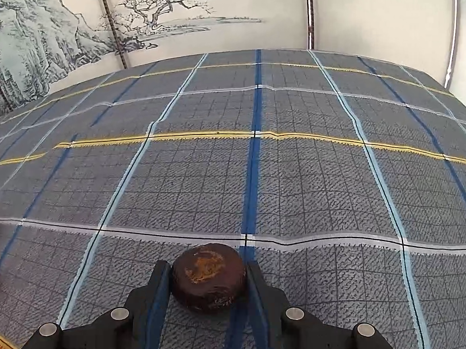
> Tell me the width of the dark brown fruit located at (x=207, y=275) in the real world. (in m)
I'd put it at 0.034 m.
